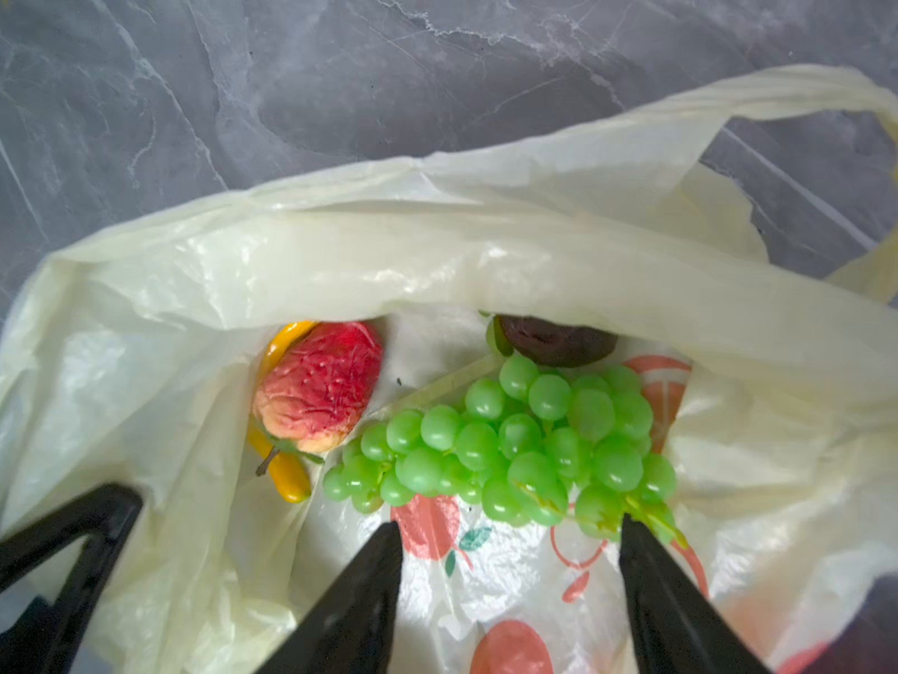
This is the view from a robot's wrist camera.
L/R of the red strawberry located at column 318, row 389 w.r.t. gripper - Left.
the red strawberry located at column 318, row 389 along-axis distance ahead of gripper - 9.1 cm.
left/right shift for the yellow banana located at column 289, row 485 - Left by 11.8 cm.
jaw tips to the yellow banana located at column 289, row 485 forward along the tool axis - 8.8 cm.
